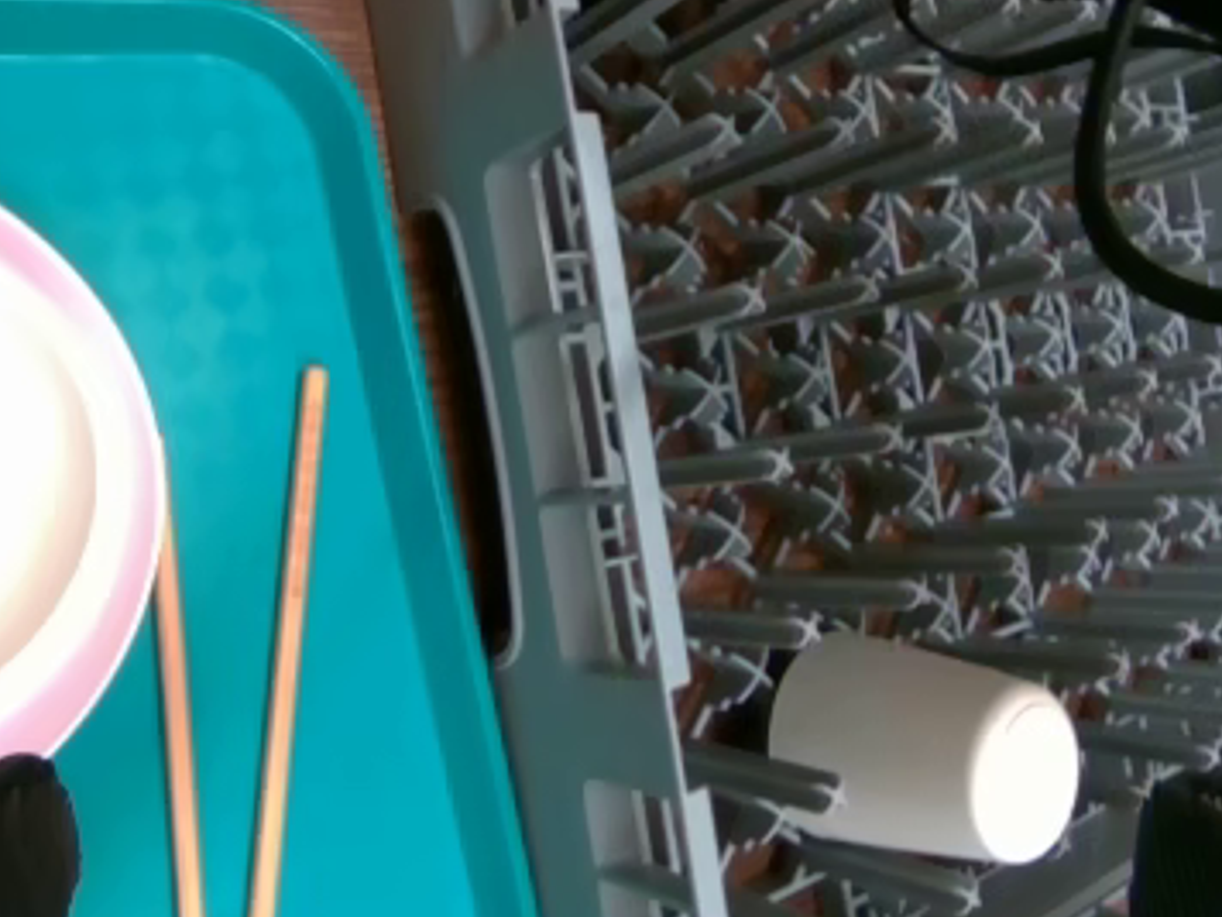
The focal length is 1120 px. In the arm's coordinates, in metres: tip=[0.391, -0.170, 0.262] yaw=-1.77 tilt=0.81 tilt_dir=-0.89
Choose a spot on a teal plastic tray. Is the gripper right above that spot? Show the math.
Teal plastic tray: at (149, 115)
Where the gripper would land: (92, 644)
Gap right in the picture ≈ 0.008 m
Gap up in the picture ≈ 0.158 m
Picture right, in the arm's axes = (cos(yaw), sin(yaw)) = (cos(-1.77), sin(-1.77)) = (-0.198, -0.980)
Picture up, in the arm's axes = (-sin(yaw), cos(yaw)) = (0.980, -0.198)
Move = gap right × picture right + gap up × picture up = 0.008 × (-0.198, -0.980) + 0.158 × (0.980, -0.198) = (0.153, -0.039) m
New position = tip + move = (0.391, -0.170) + (0.153, -0.039) = (0.544, -0.209) m
Distance to move = √(0.153² + (-0.039)²) = 0.158 m
Lined up (within 0.02 m)? 0.158 ≥ 0.02, so no
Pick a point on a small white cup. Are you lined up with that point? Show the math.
Small white cup: at (942, 740)
Where the gripper would land: (92, 644)
Gap right in the picture ≈ 0.238 m
Gap up in the picture ≈ -0.032 m
Picture right, in the arm's axes = (cos(yaw), sin(yaw)) = (cos(-1.77), sin(-1.77)) = (-0.198, -0.980)
Picture up, in the arm's axes = (-sin(yaw), cos(yaw)) = (0.980, -0.198)
Move = gap right × picture right + gap up × picture up = 0.238 × (-0.198, -0.980) + (-0.032) × (0.980, -0.198) = (-0.078, -0.227) m
New position = tip + move = (0.391, -0.170) + (-0.078, -0.227) = (0.313, -0.397) m
Distance to move = √((-0.078)² + (-0.227)²) = 0.240 m
Lined up (within 0.02 m)? 0.240 ≥ 0.02, so no
